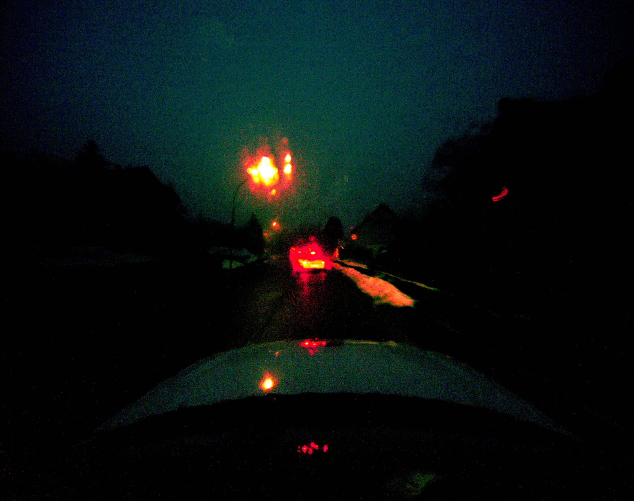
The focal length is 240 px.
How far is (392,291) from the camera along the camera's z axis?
710 cm

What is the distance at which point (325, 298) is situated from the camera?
7.36 m

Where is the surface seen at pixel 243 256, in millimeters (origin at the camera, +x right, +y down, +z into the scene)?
(-9560, 844, 28920)

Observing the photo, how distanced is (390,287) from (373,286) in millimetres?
1165

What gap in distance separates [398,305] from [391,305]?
211mm

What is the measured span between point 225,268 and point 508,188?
18282 millimetres

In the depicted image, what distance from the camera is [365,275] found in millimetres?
11388

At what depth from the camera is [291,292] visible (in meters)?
8.55

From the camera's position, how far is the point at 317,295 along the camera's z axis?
316 inches

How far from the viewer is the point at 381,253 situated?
15.0 m

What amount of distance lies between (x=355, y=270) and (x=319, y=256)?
3.18m

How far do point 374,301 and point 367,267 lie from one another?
11.2 meters

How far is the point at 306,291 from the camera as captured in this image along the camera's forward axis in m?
8.74

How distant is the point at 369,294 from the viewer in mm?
8018

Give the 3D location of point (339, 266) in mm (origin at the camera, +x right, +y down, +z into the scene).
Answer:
(1473, 1388, 19389)

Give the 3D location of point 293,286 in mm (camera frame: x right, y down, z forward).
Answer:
(-1206, 1562, 10124)

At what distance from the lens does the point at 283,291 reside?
896 cm
